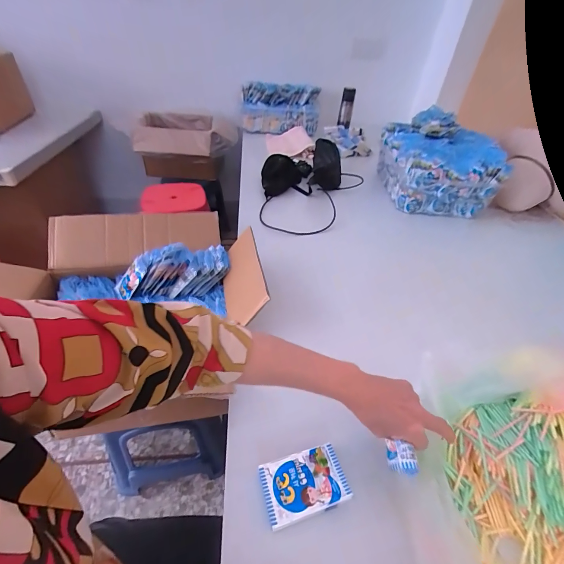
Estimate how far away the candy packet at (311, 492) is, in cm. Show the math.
Edges: (264, 499), (343, 472)
Physical size ≈ 11.0 cm
Size in pixels = √((343 − 264)² + (499 − 472)²) = 83 px
Focal length ≈ 300 px
Distance = focal length × physical size ÷ size in pixels = 300 × 11.0 ÷ 83 = 39.8 cm
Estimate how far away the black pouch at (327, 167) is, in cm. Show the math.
Edges: (331, 141), (323, 190)
Physical size ≈ 18.9 cm
Size in pixels = √((331 − 323)² + (190 − 141)²) = 50 px
Distance = focal length × physical size ÷ size in pixels = 300 × 18.9 ÷ 50 = 113.4 cm
